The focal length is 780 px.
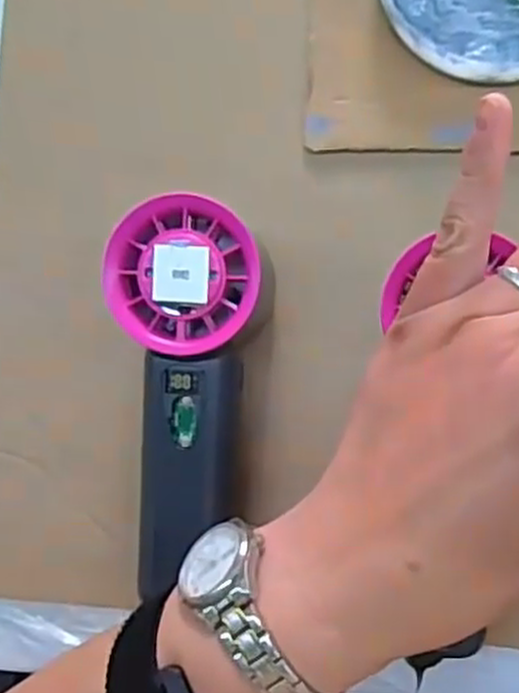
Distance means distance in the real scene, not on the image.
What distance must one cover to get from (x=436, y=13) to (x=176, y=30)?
0.109 metres

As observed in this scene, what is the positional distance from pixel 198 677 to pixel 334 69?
0.249 m

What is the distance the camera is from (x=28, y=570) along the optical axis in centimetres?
33.8

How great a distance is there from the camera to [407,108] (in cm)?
33.3

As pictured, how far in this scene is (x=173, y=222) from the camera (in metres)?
0.295

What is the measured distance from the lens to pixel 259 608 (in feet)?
0.728

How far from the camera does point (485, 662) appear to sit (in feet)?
1.007

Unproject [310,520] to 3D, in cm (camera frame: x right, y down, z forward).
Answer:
(1.5, 5.2, 23.1)

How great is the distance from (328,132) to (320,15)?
51 mm

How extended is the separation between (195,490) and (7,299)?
12.5cm

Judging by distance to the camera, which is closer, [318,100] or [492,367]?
[492,367]

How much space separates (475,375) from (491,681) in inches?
6.45

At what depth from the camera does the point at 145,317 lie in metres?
0.291

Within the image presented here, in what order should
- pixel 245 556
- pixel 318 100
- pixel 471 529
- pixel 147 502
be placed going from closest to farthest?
pixel 471 529
pixel 245 556
pixel 147 502
pixel 318 100

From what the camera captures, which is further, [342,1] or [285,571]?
[342,1]

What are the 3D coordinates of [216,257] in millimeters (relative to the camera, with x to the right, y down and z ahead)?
(-15, -31, 285)

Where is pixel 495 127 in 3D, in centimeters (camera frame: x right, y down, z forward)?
(6.9, -6.3, 22.6)

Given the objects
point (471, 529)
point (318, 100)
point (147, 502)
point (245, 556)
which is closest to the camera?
point (471, 529)

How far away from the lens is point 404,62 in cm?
33.4

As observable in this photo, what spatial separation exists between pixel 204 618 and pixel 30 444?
15.3cm

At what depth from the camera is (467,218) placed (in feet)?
0.765

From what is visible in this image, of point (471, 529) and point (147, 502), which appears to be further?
point (147, 502)

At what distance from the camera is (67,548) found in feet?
1.115
